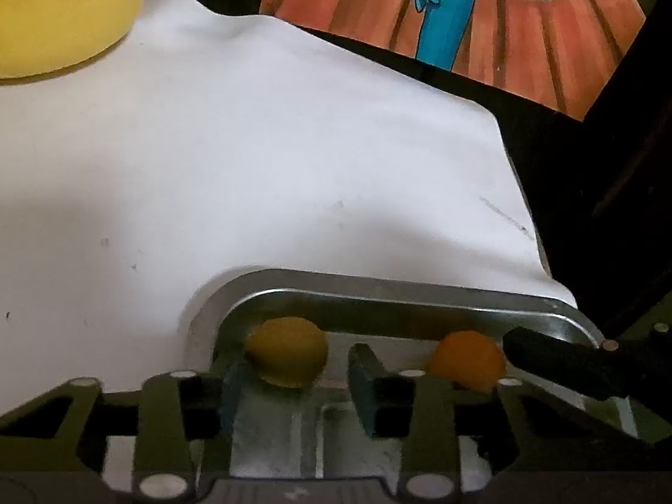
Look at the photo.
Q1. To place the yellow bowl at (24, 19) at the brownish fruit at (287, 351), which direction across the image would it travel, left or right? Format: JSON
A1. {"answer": "right"}

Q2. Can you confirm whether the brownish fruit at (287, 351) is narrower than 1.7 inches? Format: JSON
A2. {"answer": true}

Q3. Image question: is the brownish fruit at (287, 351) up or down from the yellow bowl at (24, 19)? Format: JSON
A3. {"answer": "down"}

